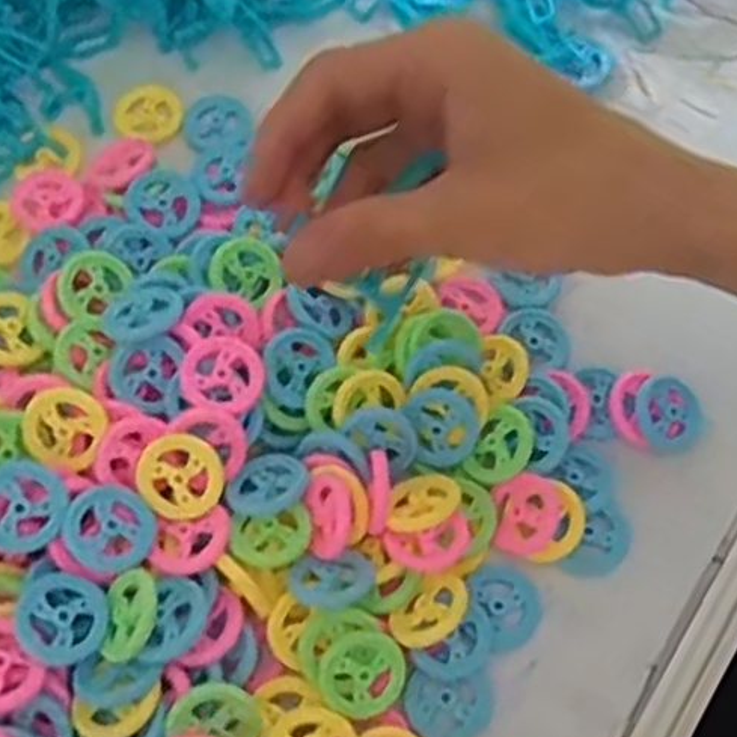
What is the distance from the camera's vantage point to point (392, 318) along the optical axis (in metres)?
0.381

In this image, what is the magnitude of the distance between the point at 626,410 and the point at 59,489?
0.210 meters

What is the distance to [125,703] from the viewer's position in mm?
314

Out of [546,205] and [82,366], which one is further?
[82,366]

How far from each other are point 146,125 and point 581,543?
0.837ft

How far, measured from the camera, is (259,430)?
368mm

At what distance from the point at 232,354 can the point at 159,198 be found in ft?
0.298

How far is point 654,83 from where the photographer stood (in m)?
0.445

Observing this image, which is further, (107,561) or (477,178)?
(107,561)

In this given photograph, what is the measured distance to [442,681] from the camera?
0.337 m

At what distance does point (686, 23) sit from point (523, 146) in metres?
0.248

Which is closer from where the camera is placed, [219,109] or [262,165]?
[262,165]

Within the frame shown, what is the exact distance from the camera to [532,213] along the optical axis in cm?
26.7

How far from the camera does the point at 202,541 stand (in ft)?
1.112

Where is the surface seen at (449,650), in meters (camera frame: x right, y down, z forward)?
(0.028, 0.098, 0.338)

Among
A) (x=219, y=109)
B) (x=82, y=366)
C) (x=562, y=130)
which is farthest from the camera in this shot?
(x=219, y=109)

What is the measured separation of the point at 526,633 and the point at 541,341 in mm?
115

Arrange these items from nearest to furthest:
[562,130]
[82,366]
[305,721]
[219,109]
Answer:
[562,130]
[305,721]
[82,366]
[219,109]

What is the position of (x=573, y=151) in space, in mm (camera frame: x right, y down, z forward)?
(55, -58, 260)

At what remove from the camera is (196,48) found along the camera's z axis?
44.7cm

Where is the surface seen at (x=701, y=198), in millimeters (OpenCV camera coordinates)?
(94, -48, 273)

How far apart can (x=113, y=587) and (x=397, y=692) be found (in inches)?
4.00

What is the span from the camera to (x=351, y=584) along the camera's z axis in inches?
13.01
